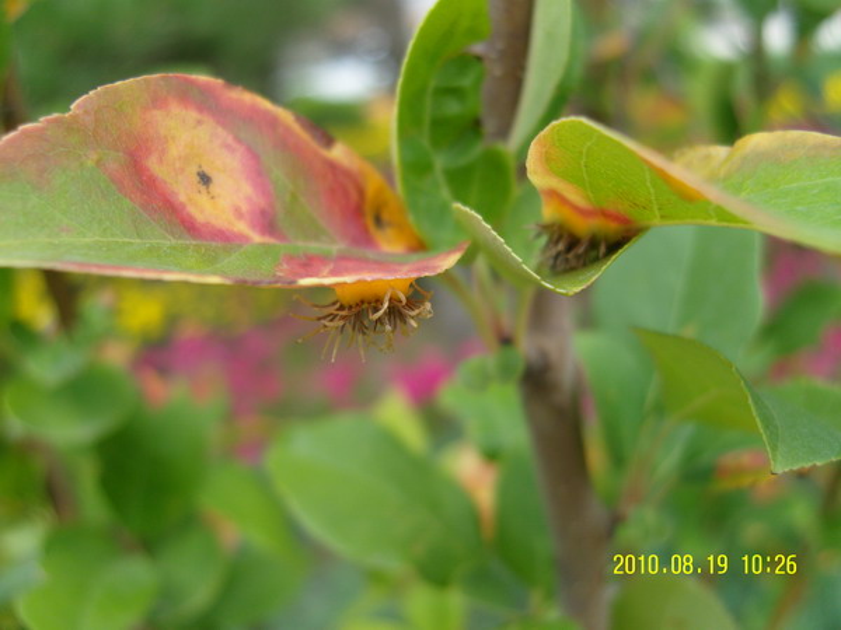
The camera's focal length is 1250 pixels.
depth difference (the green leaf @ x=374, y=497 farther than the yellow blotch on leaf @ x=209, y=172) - 2.5 in.
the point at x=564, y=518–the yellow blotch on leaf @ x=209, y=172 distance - 2.7 in.
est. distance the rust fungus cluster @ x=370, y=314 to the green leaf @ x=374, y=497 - 2.7 in.
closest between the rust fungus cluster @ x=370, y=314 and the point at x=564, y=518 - The rust fungus cluster @ x=370, y=314.
